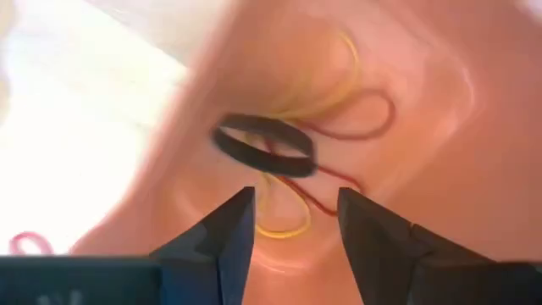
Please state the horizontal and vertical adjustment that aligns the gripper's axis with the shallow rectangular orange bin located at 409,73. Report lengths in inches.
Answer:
2.4 inches to the right and 1.7 inches up.
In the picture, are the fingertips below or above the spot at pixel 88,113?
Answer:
Below.
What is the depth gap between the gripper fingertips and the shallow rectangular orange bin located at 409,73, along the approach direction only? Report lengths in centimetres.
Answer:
5.3 centimetres.
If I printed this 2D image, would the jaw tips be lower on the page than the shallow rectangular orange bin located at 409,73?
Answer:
Yes.
